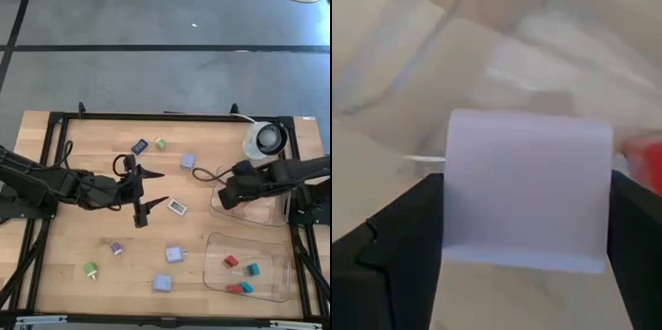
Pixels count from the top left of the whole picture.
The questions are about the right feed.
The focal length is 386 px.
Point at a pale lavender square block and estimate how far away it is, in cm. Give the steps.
Location: (526, 188)
Edge pixels: (521, 266), (531, 114)
Apparent span = sqrt((531 - 521)^2 + (266 - 114)^2) = 152 px
Actual span ≈ 3.9 cm
Distance = focal length * actual span / apparent span = 386 * 3.9 / 152 = 9.9 cm
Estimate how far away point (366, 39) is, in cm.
24.3
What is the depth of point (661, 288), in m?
0.073
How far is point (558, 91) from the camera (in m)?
0.226
